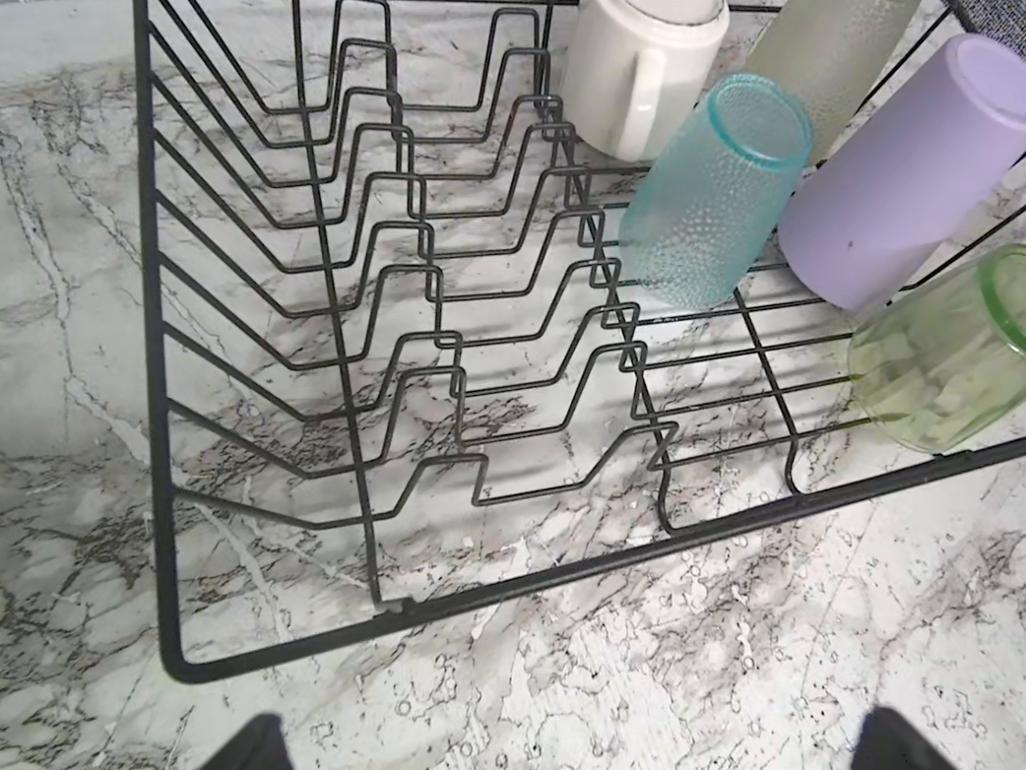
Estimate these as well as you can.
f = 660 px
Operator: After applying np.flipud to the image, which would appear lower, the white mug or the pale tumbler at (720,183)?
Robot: the white mug
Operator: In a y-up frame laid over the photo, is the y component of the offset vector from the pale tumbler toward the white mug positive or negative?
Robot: positive
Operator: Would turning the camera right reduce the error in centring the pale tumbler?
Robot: yes
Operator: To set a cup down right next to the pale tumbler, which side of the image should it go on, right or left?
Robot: right
